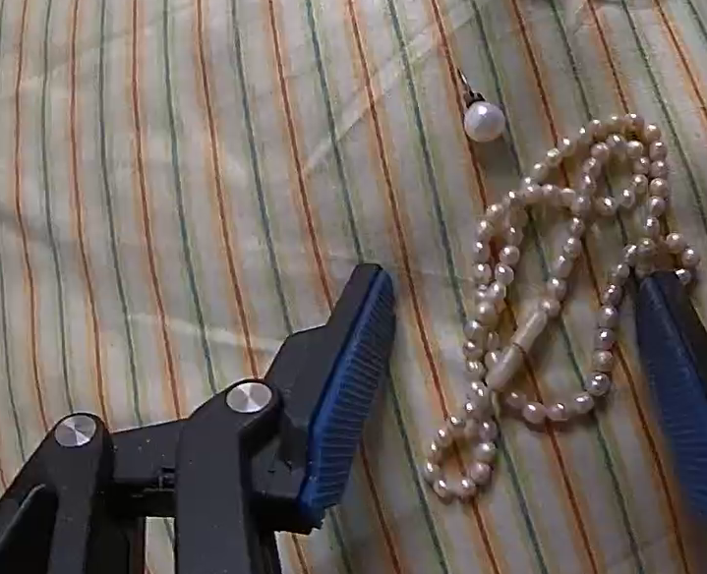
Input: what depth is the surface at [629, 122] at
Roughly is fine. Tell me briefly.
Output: That's 0.12 meters.
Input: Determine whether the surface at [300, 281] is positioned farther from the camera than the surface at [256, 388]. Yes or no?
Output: Yes.
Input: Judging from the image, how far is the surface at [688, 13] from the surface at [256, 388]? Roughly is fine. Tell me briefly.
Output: I'd say 0.13 meters.
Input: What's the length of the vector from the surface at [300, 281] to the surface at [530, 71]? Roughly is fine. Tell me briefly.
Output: Close to 0.07 meters.
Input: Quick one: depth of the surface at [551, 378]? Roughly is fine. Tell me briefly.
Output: Maybe 0.12 meters.
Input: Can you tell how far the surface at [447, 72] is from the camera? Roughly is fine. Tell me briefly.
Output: That's 0.12 meters.
